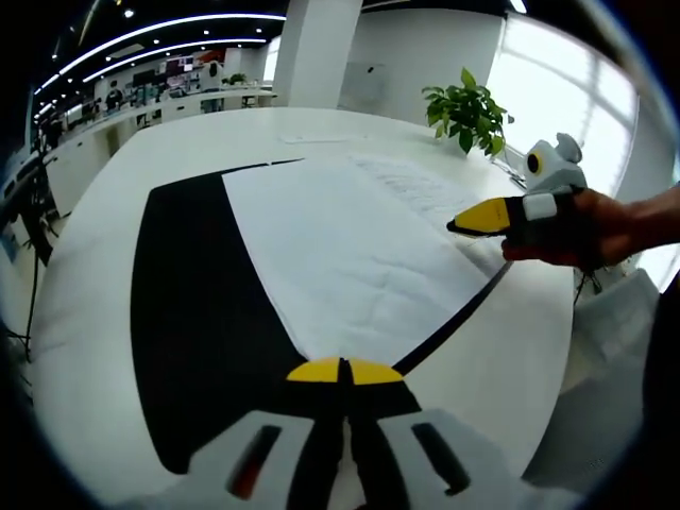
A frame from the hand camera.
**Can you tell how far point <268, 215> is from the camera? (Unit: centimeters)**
About 21.2 centimeters from the camera.

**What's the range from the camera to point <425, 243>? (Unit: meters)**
0.215 meters, roughly.

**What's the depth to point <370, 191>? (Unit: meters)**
The depth is 0.276 meters.

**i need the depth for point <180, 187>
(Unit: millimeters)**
Maybe 229 millimeters.

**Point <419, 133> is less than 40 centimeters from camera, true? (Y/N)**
N

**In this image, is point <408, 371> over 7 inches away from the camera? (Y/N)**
N

